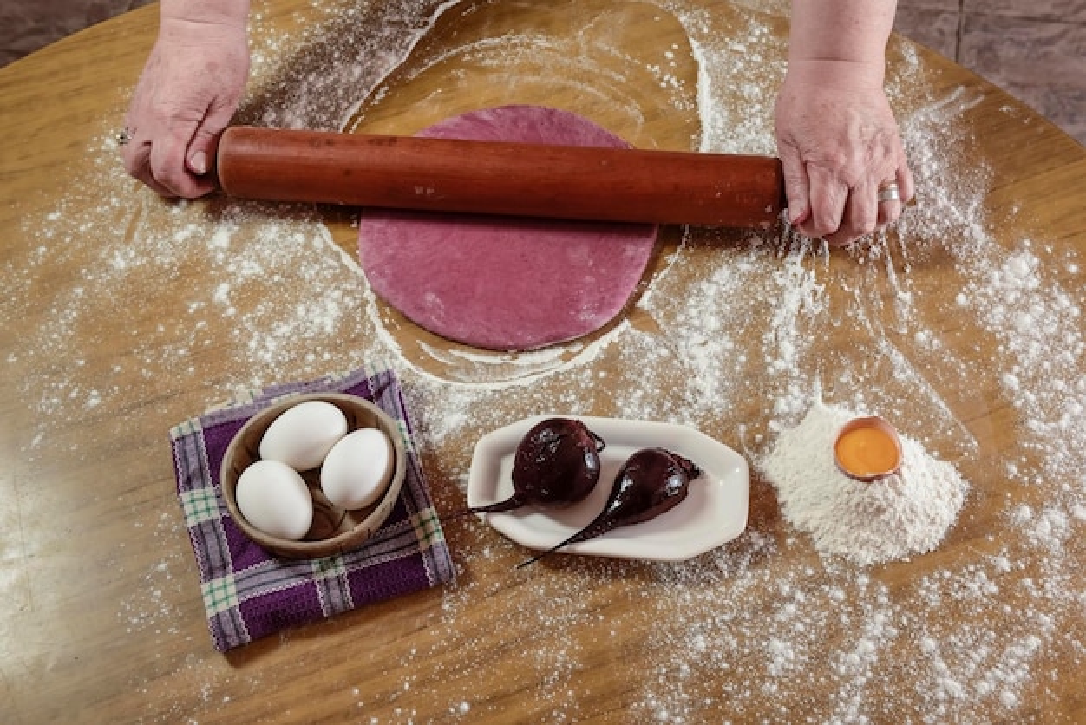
The width of the wooden bowl at (325, 512) is 125 mm.
The width of the purple dough at (505, 252) is 225 mm.
The width of the bowl of eggs at (314, 474) is 126 mm.
